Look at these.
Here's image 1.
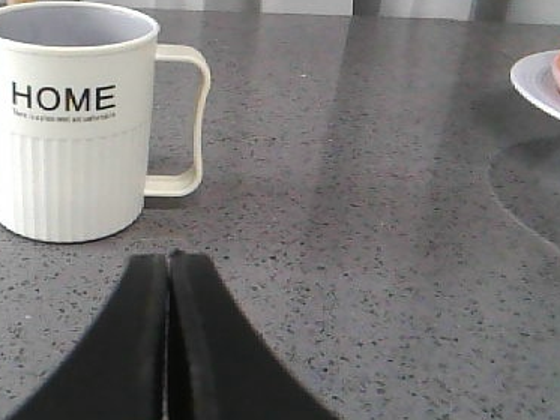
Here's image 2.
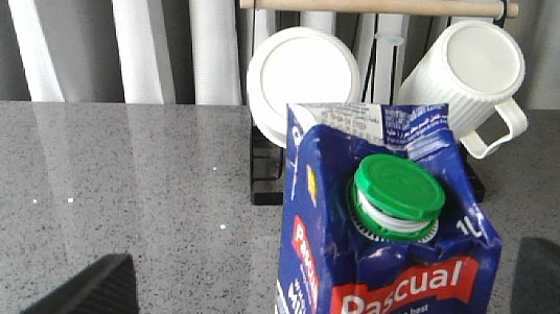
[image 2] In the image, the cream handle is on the right.
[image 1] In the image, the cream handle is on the left.
